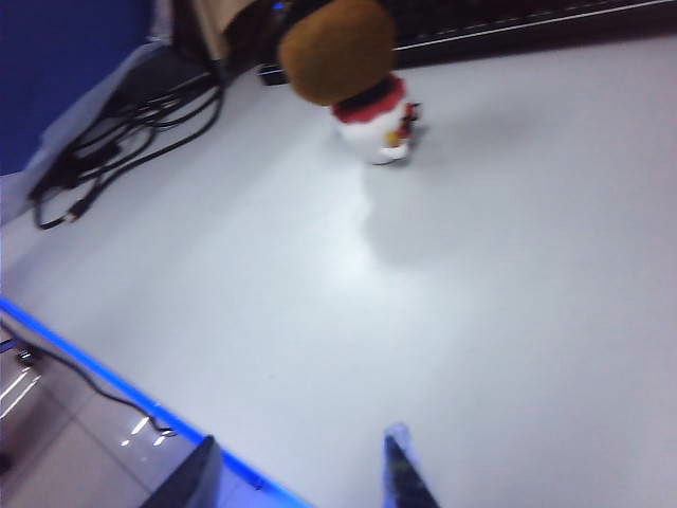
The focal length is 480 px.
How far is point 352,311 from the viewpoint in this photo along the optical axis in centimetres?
25.7

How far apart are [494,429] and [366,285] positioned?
0.10 meters

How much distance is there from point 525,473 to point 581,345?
5.9 cm

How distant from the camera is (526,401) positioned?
19.4 centimetres

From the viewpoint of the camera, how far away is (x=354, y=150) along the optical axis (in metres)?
0.33

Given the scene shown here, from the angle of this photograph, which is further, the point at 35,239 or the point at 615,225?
the point at 35,239

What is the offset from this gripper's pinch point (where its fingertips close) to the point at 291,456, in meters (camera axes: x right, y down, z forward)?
(-0.015, 0.054, 0.119)

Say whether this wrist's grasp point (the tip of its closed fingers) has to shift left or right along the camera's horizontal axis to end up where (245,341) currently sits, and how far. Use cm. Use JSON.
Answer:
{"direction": "left", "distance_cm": 4.7}

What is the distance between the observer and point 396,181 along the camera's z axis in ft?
1.05

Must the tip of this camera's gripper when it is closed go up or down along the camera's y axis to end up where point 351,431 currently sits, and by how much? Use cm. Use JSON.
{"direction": "down", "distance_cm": 4.2}

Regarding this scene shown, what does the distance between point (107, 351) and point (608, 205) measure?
304mm

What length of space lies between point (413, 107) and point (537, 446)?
0.21 meters

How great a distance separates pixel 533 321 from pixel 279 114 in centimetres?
31.6

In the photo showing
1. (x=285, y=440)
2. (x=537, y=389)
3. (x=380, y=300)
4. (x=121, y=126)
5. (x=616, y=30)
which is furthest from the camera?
(x=121, y=126)

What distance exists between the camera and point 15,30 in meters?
0.51

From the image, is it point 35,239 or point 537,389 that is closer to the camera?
point 537,389

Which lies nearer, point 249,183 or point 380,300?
point 380,300

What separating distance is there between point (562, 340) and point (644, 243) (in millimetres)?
64

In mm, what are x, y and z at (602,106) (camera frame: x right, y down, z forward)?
(158, -90, 297)

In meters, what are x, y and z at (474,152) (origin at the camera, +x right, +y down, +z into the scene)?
(0.084, -0.064, 0.311)

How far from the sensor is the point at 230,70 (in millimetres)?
554

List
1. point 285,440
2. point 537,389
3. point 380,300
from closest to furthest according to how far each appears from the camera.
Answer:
point 537,389, point 285,440, point 380,300

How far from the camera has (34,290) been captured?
0.39m

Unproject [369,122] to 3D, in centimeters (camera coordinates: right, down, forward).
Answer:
(1.6, -8.2, 30.4)

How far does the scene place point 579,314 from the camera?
211 mm

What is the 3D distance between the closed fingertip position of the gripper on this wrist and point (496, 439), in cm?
12.1

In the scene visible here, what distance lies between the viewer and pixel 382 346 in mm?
236
